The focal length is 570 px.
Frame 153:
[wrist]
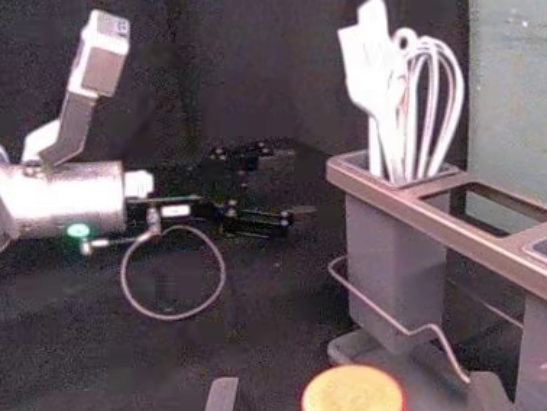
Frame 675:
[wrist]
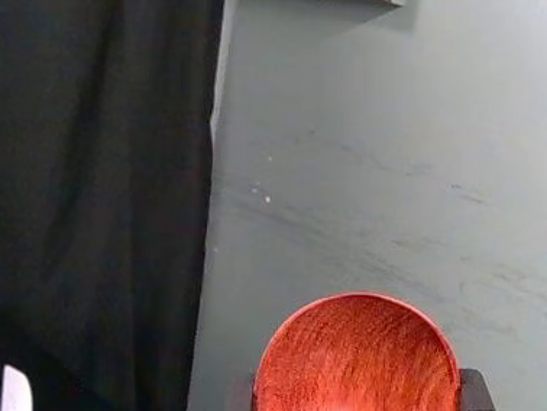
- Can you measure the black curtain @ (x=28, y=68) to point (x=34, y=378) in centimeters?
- 38.3 centimetres
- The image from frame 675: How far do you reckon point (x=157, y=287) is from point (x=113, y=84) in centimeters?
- 32.6 centimetres
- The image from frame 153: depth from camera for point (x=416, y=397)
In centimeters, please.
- 38.6 centimetres
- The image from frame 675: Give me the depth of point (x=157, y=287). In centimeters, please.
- 93.2 centimetres
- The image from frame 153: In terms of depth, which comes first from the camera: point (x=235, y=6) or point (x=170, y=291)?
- Point (x=170, y=291)
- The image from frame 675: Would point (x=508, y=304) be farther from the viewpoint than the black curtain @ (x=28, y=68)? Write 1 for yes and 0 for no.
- 0
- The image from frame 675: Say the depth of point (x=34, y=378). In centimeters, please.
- 68.3 centimetres
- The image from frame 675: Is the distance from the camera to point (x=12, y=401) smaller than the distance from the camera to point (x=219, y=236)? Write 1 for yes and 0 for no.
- 1
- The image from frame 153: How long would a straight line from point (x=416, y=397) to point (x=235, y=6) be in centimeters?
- 68.9 centimetres
